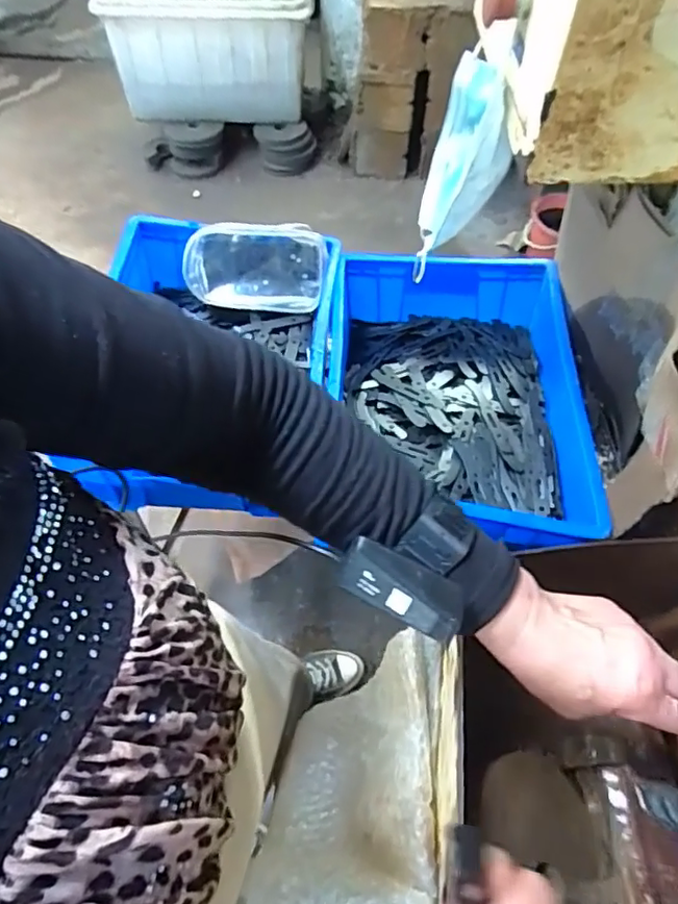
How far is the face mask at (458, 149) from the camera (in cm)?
56.3
